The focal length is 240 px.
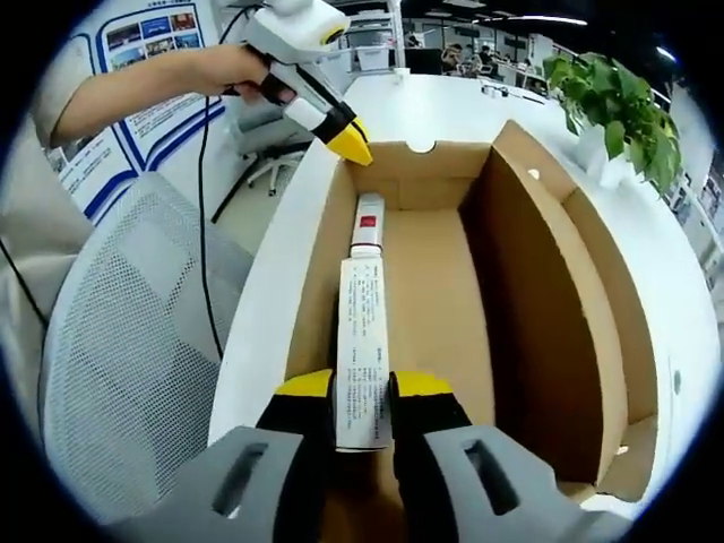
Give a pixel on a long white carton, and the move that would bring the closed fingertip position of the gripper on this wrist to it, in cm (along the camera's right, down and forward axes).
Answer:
(364,327), offset (-1.0, -2.3, 0.0)

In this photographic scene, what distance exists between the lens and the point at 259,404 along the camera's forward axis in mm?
162

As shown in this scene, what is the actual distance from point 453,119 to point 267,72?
497 mm

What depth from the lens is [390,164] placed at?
0.225m

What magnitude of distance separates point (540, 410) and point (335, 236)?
19.6 centimetres

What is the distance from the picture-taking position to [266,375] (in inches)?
7.00

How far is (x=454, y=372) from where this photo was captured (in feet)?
0.527

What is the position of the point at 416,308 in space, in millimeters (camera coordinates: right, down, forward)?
(46, 35, 198)

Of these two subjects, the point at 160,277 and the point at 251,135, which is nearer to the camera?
the point at 160,277

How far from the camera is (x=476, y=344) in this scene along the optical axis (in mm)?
171

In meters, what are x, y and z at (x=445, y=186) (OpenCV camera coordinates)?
(0.089, -0.088, 0.239)

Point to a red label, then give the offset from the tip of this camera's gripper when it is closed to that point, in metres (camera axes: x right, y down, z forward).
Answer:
(368,215), offset (-0.006, -0.106, 0.103)

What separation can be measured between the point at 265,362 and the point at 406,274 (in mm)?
152

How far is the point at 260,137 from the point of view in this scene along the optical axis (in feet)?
5.013

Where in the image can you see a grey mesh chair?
(125, 339)

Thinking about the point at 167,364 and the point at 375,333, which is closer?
the point at 375,333

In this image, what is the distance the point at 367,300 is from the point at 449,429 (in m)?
0.088

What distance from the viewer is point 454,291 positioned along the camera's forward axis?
0.665ft

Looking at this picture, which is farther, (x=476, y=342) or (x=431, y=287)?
(x=431, y=287)

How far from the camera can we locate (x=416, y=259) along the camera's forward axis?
228 millimetres
